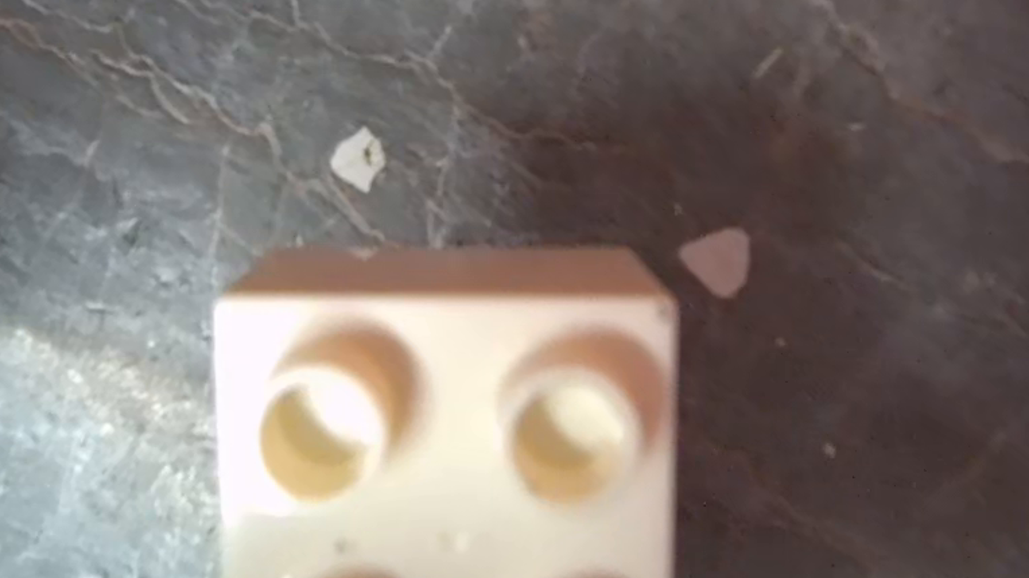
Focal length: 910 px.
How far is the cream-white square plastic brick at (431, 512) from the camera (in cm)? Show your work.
True span ≈ 3.1 cm
Endpoints: (222, 512), (672, 512)
Apparent span = 672 − 222 = 450 px
Distance from the camera = focal length × true span ÷ apparent span = 910 × 3.1 ÷ 450 = 6.3 cm
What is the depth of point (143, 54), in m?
0.119
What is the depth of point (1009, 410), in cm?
11.9
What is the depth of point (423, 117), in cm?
11.8
